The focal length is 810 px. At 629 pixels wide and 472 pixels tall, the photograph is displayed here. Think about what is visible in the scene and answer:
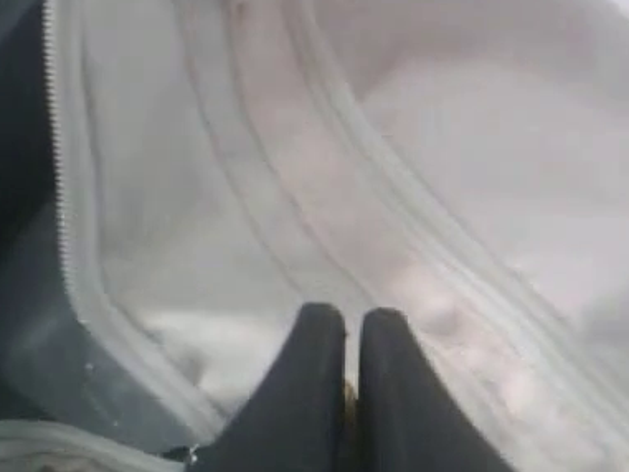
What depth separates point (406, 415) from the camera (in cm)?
8.8

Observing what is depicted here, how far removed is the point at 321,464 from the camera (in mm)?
80

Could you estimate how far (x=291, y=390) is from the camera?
92 millimetres

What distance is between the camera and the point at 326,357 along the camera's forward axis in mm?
100

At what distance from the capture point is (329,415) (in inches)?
3.53

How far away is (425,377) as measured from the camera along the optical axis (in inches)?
3.83
